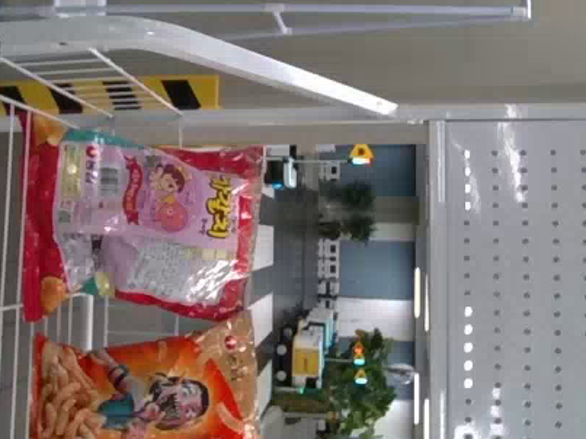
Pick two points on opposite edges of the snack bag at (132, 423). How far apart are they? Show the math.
Physical size ≈ 20.6 cm
Opposite edges: (29, 435), (256, 409)
Size in pixels = √((256 − 29)² + (435 − 409)²) = 228 px
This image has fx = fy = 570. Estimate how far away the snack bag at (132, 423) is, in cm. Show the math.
Depth = focal length × physical size ÷ size in pixels = 570 × 20.6 ÷ 228 = 51.5 cm
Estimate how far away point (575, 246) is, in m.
0.503
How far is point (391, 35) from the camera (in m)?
1.529
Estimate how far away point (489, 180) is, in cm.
52.1
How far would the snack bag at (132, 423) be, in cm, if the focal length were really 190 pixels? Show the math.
Depth = focal length × physical size ÷ size in pixels = 190 × 20.6 ÷ 228 = 17.2 cm
